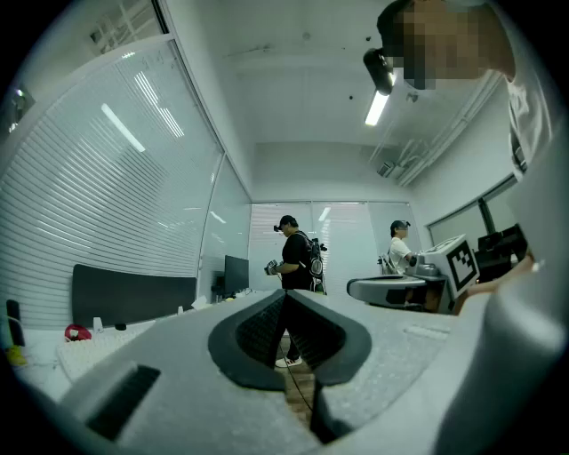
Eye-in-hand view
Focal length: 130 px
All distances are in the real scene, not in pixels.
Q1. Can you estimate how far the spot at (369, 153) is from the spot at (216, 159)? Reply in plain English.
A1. It's about 11.9 ft.

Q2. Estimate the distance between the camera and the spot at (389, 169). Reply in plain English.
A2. About 8.6 ft from the camera.

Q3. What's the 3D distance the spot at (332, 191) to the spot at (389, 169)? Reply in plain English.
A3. 5.5 ft or so.

